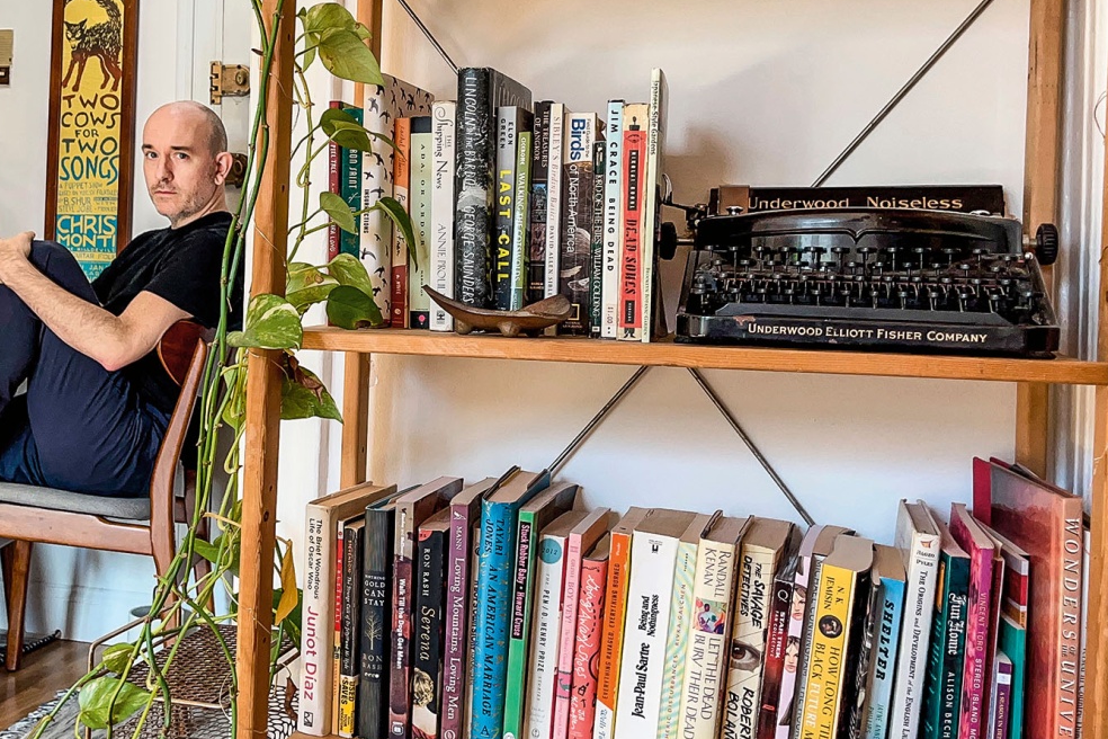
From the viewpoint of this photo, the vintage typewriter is one hundred twenty-five centimetres away.
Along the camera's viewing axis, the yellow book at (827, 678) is one hundred twenty-nine centimetres out.
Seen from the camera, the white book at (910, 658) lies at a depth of one hundred twenty-seven centimetres.
